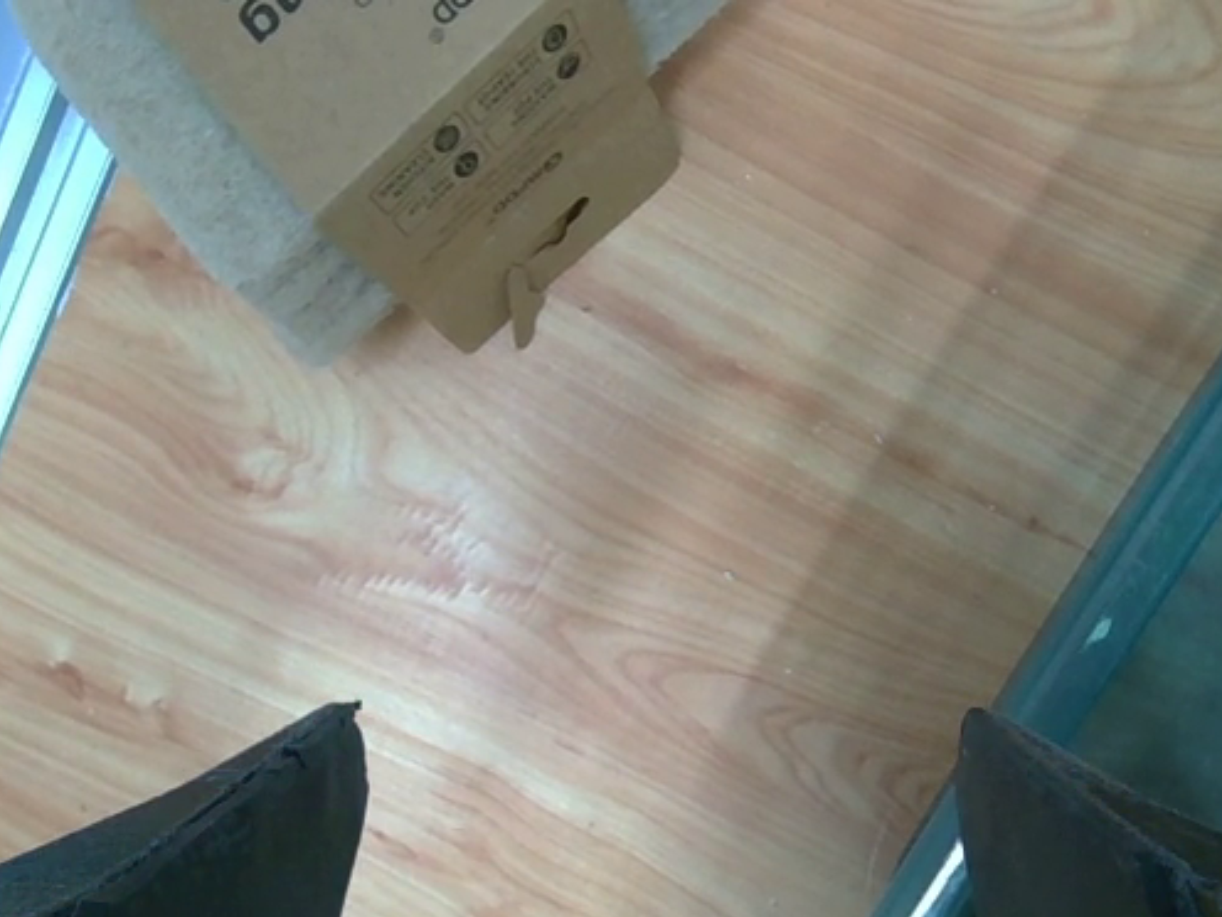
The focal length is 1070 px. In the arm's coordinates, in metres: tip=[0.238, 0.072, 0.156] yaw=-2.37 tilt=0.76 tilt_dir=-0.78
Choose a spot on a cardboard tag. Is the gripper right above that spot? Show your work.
Cardboard tag: pixel (444, 126)
Where the gripper would land: (667, 594)
Offset right in the picture ≈ -0.044 m
Offset up in the picture ≈ 0.101 m
Picture right, in the arm's axes = (cos(yaw), sin(yaw)) = (cos(-2.37), sin(-2.37)) = (-0.717, -0.697)
Picture up, in the arm's axes = (-sin(yaw), cos(yaw)) = (0.697, -0.717)
Move = offset right * picture right + offset up * picture up = -0.044 * (-0.717, -0.697) + 0.101 * (0.697, -0.717) = (0.102, -0.042) m
Target = tip + move = (0.238, 0.072) + (0.102, -0.042) = (0.340, 0.030) m
Length of the move = sqrt(0.102^2 + (-0.042)^2) = 0.110 m
Lined up (within 0.02 m)? 0.110 >= 0.02, so no
